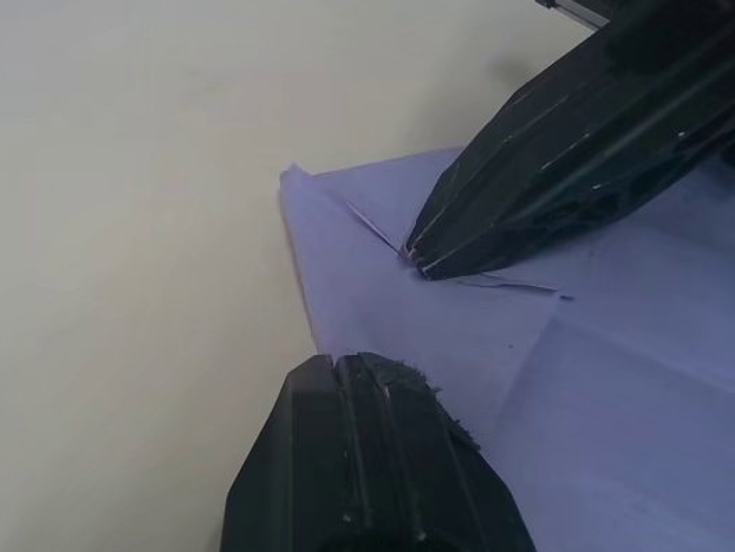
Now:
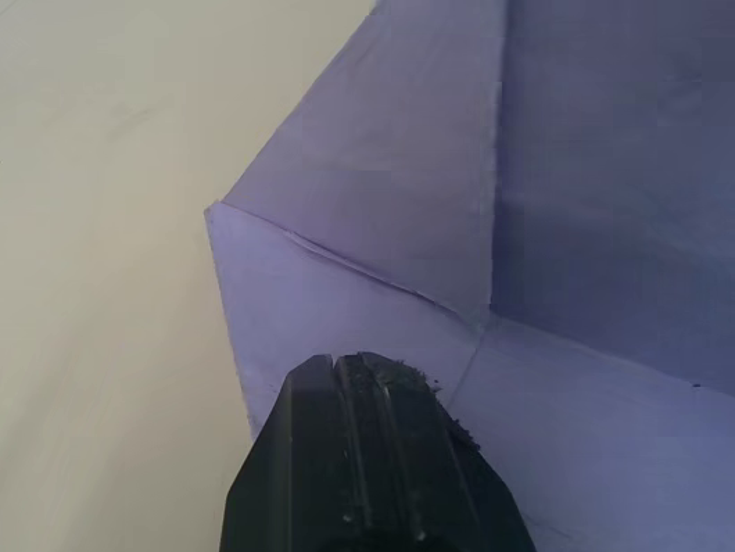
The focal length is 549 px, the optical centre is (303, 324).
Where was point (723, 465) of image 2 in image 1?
out of view
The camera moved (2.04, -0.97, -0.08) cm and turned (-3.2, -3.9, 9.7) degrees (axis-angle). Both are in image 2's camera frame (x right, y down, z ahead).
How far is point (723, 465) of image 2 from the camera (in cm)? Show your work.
In image 1: out of view, so can't triangulate
Depth by eye ≈ 8.6 cm
